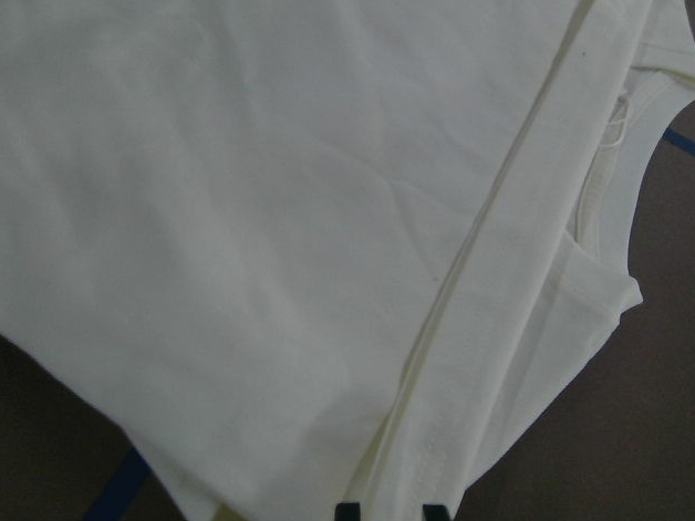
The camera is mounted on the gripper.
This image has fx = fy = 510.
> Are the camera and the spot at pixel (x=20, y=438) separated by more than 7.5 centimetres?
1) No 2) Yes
2
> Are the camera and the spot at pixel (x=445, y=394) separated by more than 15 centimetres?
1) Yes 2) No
1
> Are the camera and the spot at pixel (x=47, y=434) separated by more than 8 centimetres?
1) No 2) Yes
2
